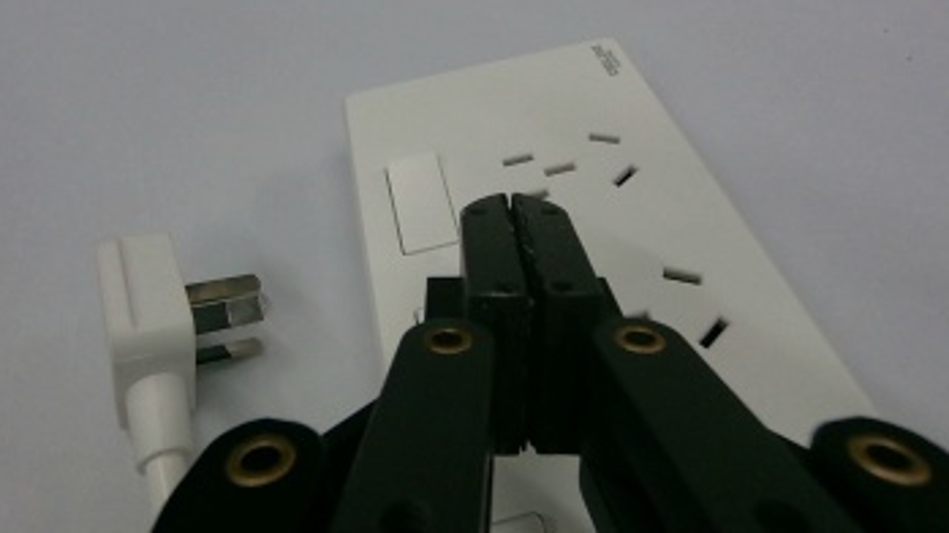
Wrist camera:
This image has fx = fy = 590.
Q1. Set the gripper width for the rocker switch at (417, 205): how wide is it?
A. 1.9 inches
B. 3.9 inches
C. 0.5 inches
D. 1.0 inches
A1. C

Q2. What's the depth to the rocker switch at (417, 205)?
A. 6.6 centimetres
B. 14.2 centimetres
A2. B

